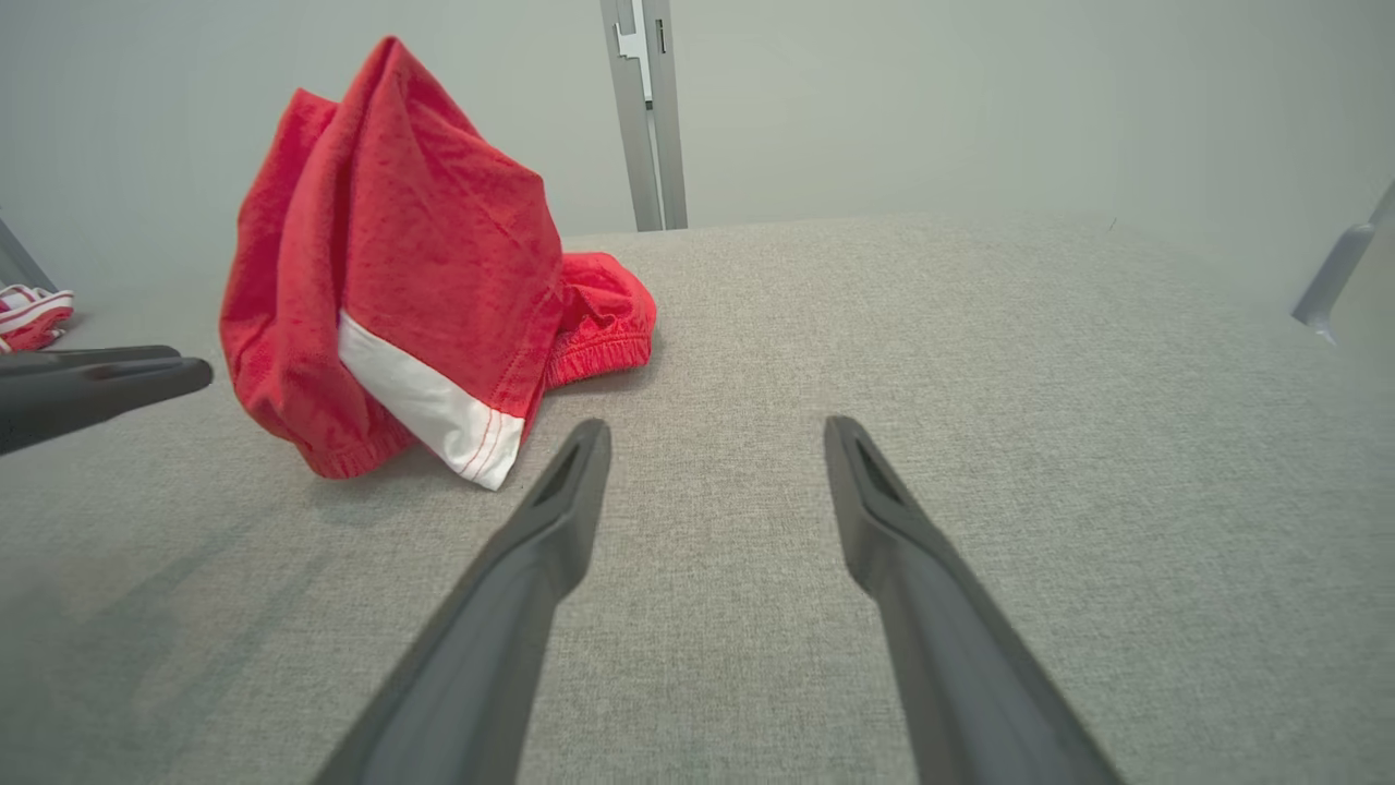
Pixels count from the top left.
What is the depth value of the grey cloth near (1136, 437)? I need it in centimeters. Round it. The camera is 24 cm from the grey cloth near (1136, 437).
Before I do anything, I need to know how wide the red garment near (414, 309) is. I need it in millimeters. 147 mm wide.
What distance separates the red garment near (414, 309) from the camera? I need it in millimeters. Around 210 mm.
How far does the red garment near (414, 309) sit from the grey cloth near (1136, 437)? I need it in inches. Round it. Somewhere around 13 in.
